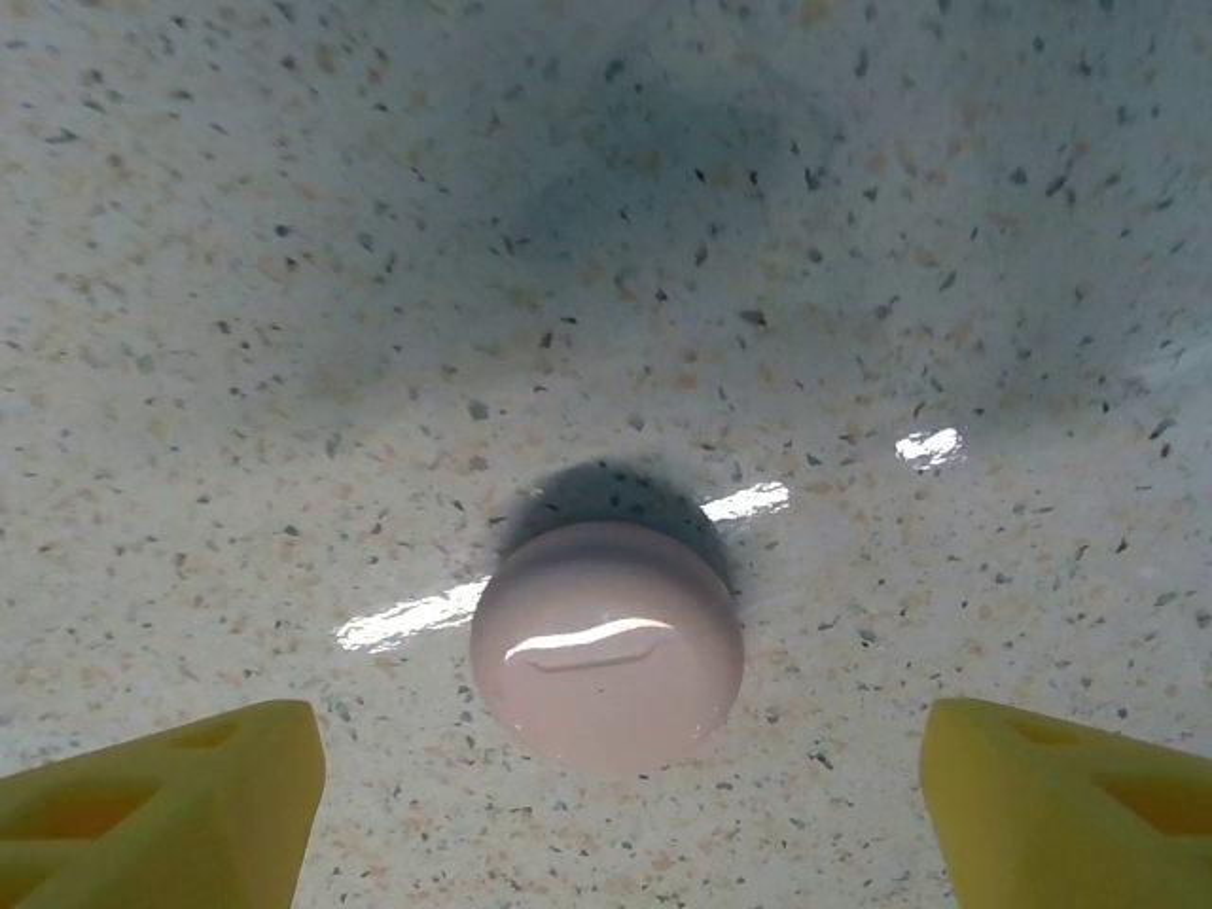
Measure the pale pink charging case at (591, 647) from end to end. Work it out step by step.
Actual span: about 4.6 cm
Opposite edges: (472, 647), (741, 647)
Apparent span = 741 - 472 = 269 px
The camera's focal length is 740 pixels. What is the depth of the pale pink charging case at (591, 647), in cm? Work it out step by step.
Distance = focal length * actual span / apparent span = 740 * 4.6 / 269 = 12.7 cm
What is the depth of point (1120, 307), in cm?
11.6
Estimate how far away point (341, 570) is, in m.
0.145
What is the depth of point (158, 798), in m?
0.068
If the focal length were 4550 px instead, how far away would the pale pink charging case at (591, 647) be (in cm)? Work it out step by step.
Distance = focal length * actual span / apparent span = 4550 * 4.6 / 269 = 77.8 cm
